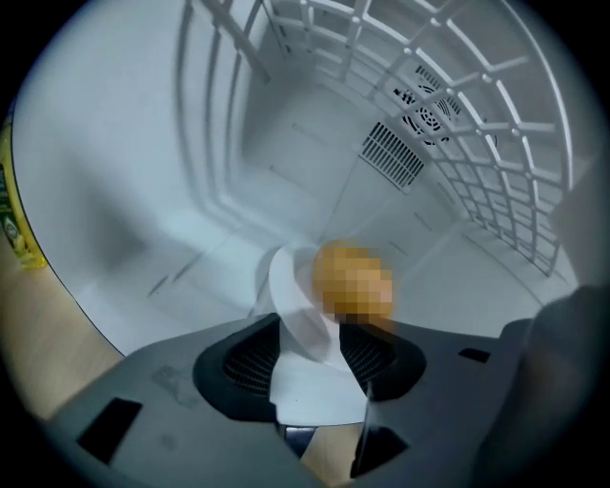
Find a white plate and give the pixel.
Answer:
(296,310)

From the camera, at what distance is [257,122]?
138mm

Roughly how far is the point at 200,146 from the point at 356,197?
0.592ft

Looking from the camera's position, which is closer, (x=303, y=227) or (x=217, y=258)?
(x=217, y=258)

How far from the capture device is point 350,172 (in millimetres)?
165

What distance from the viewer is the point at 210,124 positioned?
0.085 metres

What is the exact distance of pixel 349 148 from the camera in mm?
152

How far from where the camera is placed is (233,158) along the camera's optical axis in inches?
5.96

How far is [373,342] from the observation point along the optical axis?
0.059 m

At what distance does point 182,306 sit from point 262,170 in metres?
0.169

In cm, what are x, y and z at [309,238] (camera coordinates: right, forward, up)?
(0.4, 21.1, 0.7)

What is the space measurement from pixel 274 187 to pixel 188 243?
0.399 ft

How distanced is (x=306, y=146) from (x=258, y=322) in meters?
0.183

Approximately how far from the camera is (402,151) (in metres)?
0.145

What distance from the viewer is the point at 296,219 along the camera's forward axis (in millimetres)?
200

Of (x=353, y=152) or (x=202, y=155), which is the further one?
(x=353, y=152)

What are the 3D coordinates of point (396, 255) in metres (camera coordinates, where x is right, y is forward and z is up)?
(0.148, 0.214, -0.021)

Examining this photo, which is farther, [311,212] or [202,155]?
[311,212]
